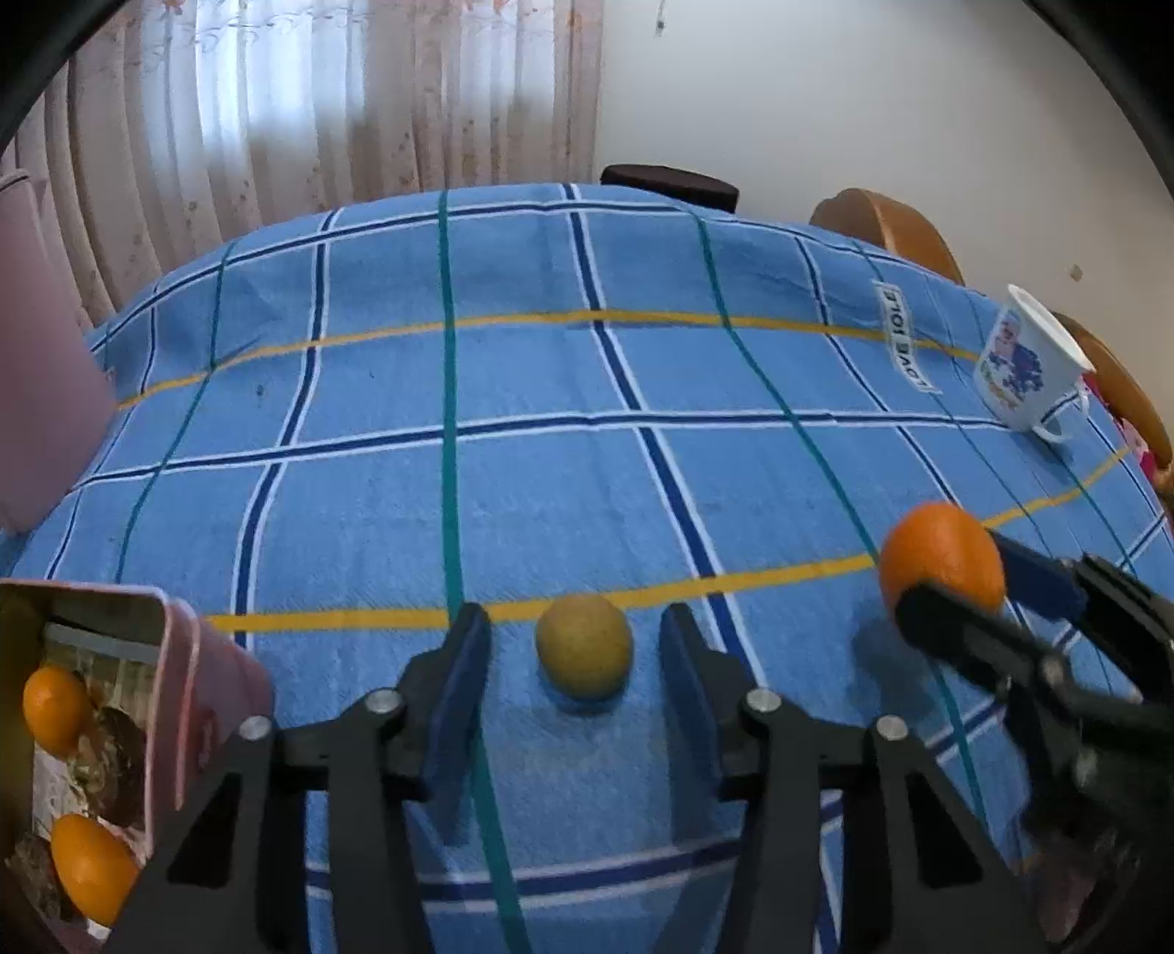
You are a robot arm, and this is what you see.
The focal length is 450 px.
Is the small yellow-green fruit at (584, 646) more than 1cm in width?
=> yes
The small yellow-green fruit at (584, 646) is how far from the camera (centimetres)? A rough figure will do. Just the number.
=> 10
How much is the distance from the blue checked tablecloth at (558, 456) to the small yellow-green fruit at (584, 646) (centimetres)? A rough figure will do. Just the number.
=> 8
